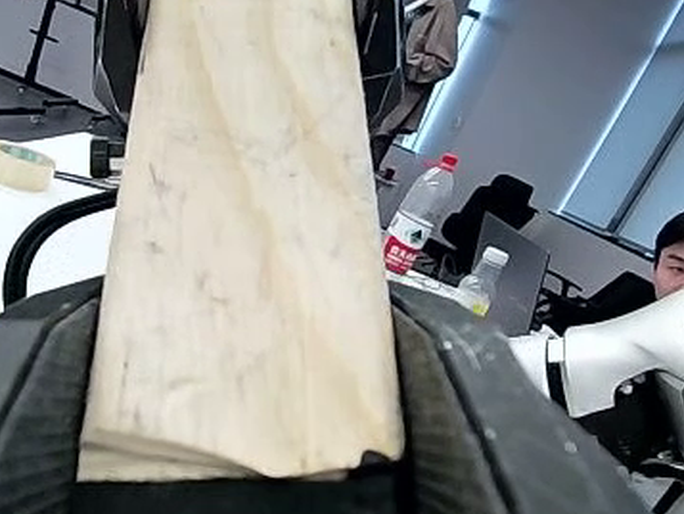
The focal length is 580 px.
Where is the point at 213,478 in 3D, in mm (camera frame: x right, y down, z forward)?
(-16, 27, 69)

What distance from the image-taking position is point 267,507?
69 mm

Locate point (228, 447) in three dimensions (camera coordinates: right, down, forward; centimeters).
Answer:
(-1.4, 2.4, 7.0)

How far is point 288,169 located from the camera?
0.298ft

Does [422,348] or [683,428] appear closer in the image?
[422,348]

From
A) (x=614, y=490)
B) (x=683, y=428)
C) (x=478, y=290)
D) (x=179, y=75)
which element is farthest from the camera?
(x=478, y=290)

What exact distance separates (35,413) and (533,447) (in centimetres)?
5.2

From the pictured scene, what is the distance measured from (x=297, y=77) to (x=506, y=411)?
0.07m

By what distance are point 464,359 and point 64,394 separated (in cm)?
4.8

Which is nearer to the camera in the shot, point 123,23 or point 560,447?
point 560,447

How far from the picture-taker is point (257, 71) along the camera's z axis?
0.10 meters

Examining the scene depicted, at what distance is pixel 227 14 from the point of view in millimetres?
105

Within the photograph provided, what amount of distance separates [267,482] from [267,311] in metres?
0.02

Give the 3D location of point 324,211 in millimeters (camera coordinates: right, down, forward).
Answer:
(-3, -7, 88)

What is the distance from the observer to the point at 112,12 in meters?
0.10

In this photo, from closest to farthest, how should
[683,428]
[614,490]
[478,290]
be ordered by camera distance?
[614,490]
[683,428]
[478,290]

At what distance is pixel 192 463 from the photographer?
6.9cm

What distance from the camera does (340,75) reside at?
4.01 inches

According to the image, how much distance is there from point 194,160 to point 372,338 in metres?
0.04

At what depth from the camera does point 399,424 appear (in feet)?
0.25

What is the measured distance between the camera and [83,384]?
72 mm

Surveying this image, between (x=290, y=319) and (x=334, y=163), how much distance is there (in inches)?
1.09

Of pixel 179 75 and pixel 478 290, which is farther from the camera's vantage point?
pixel 478 290
